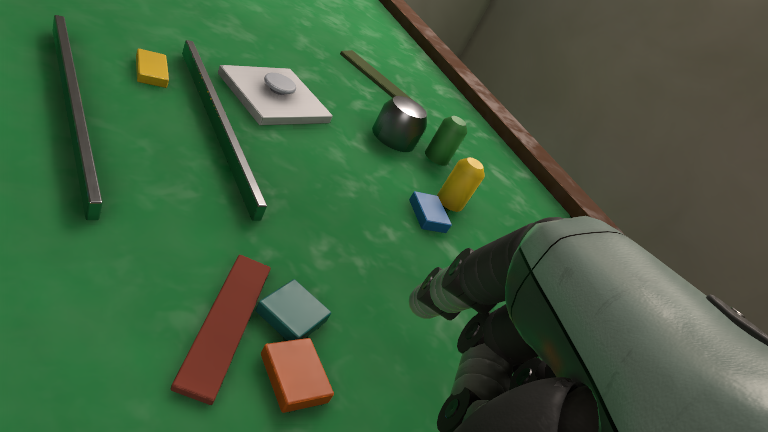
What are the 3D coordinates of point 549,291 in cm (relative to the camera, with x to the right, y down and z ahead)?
(3.4, 1.5, 11.5)

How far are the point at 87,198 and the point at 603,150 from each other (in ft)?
8.29

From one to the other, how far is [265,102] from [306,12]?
16.34 inches

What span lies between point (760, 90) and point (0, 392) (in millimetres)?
2487

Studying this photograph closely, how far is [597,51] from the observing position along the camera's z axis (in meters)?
2.67

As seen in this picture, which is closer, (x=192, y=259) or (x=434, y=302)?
(x=434, y=302)

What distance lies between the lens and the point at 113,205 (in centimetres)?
50.9

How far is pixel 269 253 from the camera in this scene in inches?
21.65

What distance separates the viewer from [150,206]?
0.53 m

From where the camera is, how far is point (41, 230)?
457mm

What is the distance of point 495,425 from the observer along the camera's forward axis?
0.10 m

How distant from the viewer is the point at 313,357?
462mm

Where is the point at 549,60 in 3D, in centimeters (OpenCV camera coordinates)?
(84.1, -79.0, 288.8)

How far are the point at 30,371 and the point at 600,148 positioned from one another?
263.1 cm

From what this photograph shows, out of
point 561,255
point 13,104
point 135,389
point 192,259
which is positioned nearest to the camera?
point 561,255

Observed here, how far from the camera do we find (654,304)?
0.10 m

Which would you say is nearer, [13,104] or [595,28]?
[13,104]

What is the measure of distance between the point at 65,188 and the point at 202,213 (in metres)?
0.12

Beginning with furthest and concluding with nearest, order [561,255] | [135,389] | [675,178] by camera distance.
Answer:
[675,178], [135,389], [561,255]

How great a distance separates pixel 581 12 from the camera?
107.92 inches

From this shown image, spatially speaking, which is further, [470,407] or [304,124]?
[304,124]

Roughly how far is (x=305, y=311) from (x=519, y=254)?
0.38 metres

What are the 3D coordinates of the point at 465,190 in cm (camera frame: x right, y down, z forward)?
(10.6, -3.3, 74.0)
